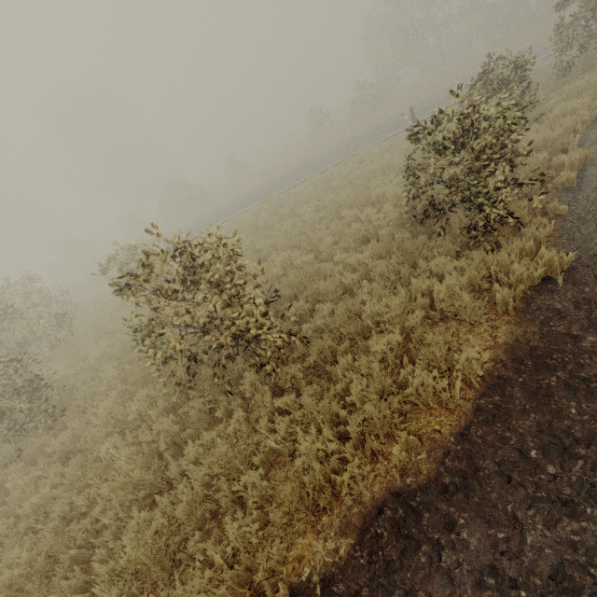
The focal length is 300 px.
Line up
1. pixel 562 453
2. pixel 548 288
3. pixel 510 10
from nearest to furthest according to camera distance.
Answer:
pixel 562 453
pixel 548 288
pixel 510 10

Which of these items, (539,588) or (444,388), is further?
(444,388)

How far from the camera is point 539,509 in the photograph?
265 cm

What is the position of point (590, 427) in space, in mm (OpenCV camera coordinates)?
(2880, 1272, 2939)

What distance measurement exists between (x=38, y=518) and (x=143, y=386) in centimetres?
262

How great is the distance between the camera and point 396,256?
21.2 ft

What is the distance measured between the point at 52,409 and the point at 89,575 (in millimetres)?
4878

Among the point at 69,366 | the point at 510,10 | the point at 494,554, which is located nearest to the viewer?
the point at 494,554

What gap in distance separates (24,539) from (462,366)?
7154 mm

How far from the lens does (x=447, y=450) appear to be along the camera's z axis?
10.9 ft

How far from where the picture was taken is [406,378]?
4.09m

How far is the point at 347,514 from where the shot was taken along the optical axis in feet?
10.7

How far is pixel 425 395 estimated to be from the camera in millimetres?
3746

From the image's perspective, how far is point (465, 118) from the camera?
192 inches

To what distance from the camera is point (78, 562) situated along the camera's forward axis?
4.16m

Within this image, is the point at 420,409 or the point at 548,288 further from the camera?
the point at 548,288

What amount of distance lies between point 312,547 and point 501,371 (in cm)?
301

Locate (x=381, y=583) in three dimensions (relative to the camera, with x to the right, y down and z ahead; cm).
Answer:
(76, 259, 271)

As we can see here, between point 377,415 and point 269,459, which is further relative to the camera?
point 269,459

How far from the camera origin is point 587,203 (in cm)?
554
